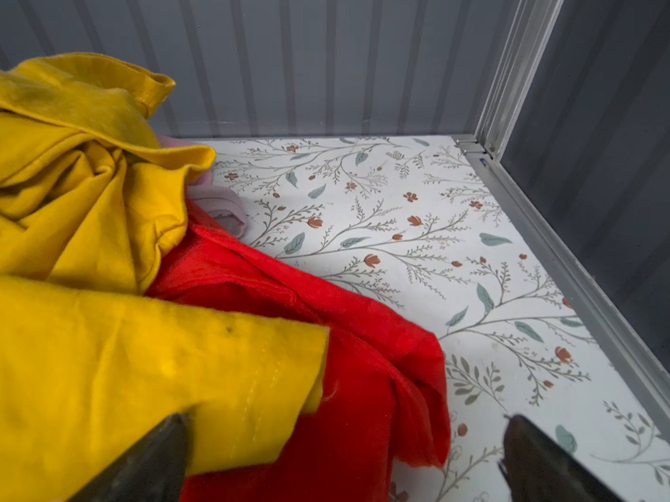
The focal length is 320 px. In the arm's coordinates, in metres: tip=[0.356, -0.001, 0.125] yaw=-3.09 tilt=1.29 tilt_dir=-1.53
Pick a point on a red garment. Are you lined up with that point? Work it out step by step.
Red garment: pixel (302, 441)
Where the gripper would land if lowered straight down: (338, 480)
Gap right in the image: about -0.015 m
Gap up in the image: about 0.012 m
Image right, in the arm's axes = (cos(yaw), sin(yaw)) = (cos(-3.09), sin(-3.09)) = (-0.999, -0.052)
Image up, in the arm's axes = (-sin(yaw), cos(yaw)) = (0.052, -0.999)
Move = gap right * image right + gap up * image up = -0.015 * (-0.999, -0.052) + 0.012 * (0.052, -0.999) = (0.016, -0.011) m
New position = tip + move = (0.356, -0.001) + (0.016, -0.011) = (0.372, -0.012) m
Length of the move = sqrt(0.016^2 + (-0.011)^2) = 0.019 m
Lined up (within 0.02 m)? 0.019 < 0.02, so yes
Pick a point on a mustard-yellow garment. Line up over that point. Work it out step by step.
Mustard-yellow garment: pixel (57, 318)
Where the gripper would land if lowered straight down: (338, 480)
Gap right in the image: about -0.099 m
Gap up in the image: about 0.030 m
Image right, in the arm's axes = (cos(yaw), sin(yaw)) = (cos(-3.09), sin(-3.09)) = (-0.999, -0.052)
Image up, in the arm's axes = (-sin(yaw), cos(yaw)) = (0.052, -0.999)
Move = gap right * image right + gap up * image up = -0.099 * (-0.999, -0.052) + 0.030 * (0.052, -0.999) = (0.100, -0.025) m
New position = tip + move = (0.356, -0.001) + (0.100, -0.025) = (0.456, -0.026) m
Length of the move = sqrt(0.100^2 + (-0.025)^2) = 0.103 m
Lined up to begin with (within 0.02 m)? 0.103 >= 0.02, so no
